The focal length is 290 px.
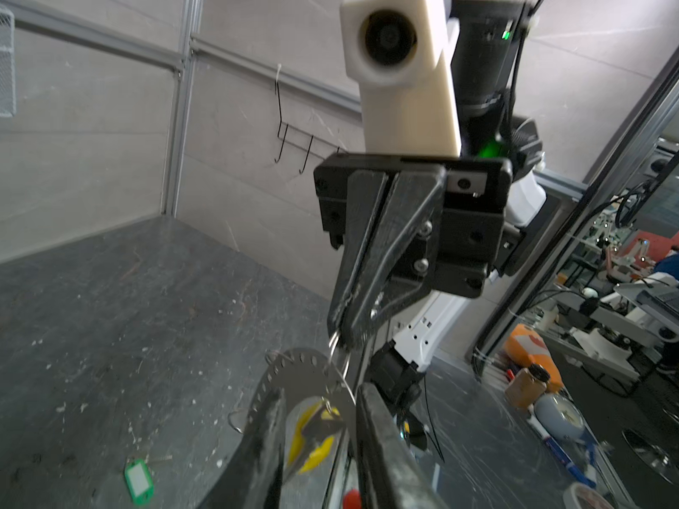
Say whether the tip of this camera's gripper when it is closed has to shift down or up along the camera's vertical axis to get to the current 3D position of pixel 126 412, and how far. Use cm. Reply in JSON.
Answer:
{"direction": "down", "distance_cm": 16.5}

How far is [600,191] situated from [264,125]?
0.774 metres

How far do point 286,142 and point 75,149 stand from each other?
18.59 inches

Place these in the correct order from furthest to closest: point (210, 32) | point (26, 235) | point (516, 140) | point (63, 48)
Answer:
point (210, 32), point (26, 235), point (63, 48), point (516, 140)

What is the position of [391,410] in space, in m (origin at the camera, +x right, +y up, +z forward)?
(0.090, -0.255, 0.517)

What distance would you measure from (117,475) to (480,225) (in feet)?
1.565

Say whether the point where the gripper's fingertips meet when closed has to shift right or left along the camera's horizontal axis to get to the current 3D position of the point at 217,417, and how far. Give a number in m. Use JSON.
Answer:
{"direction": "left", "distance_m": 0.185}

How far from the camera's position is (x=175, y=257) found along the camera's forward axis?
2.341 ft

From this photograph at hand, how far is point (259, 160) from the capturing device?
79.2 centimetres

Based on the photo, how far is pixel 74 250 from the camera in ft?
1.968

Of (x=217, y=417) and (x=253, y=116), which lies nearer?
(x=217, y=417)

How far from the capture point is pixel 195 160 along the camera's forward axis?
838 millimetres

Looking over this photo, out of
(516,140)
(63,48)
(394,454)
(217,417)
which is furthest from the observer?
(63,48)

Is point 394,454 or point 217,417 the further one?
point 217,417

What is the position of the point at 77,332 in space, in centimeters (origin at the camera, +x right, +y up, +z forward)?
(-44.5, -12.4, 46.1)

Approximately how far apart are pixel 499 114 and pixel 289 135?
0.639m

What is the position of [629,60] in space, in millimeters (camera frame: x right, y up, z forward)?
(538, 339, 549)

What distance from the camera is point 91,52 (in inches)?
20.77

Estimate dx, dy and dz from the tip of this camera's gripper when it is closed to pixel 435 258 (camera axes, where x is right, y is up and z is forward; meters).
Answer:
(0.056, 0.045, 0.055)

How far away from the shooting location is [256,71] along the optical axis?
68.9 centimetres

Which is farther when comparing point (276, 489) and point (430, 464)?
point (430, 464)

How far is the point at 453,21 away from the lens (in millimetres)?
161

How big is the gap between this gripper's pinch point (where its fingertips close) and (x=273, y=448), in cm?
2.6

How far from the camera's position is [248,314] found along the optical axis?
2.127 feet

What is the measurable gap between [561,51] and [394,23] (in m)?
0.680

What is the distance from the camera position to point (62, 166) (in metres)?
0.564

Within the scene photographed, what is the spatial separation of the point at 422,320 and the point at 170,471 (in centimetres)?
40.8
